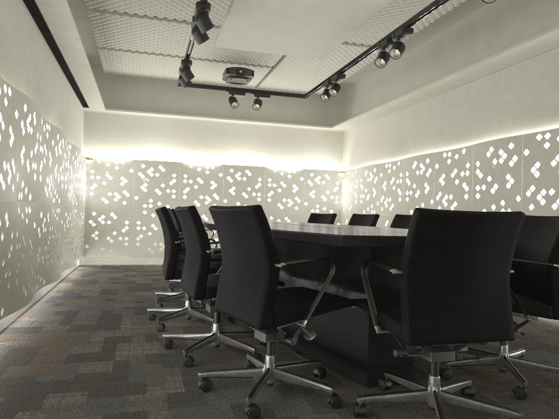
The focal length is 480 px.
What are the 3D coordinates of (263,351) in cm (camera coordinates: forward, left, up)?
(257, 9, -75)

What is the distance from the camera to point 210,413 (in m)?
1.74

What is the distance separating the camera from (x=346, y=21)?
139 inches

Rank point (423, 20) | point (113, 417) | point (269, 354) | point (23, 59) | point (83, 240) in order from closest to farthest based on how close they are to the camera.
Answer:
point (113, 417), point (269, 354), point (23, 59), point (423, 20), point (83, 240)

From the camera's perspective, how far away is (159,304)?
355cm

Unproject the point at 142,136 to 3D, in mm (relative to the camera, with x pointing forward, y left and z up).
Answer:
(6598, 1871, 993)

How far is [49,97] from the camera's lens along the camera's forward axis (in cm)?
406

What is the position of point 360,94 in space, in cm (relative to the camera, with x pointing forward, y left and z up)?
(687, -115, 164)

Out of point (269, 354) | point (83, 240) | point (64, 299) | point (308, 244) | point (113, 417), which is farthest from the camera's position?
point (83, 240)

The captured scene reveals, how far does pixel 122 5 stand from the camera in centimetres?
417

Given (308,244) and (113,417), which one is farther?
(308,244)

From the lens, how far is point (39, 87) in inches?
143

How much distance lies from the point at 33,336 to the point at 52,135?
1.83m

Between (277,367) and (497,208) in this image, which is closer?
(277,367)

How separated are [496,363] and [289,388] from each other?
0.98 m

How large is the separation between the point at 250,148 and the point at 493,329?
5.63 meters

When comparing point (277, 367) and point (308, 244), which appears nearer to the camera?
point (277, 367)

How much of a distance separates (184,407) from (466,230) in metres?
1.18

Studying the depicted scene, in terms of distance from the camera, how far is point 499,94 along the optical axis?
164 inches

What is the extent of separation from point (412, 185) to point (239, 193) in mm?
2522

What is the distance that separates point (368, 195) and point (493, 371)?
14.2ft

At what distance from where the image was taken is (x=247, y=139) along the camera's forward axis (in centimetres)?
700

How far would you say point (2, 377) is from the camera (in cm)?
205
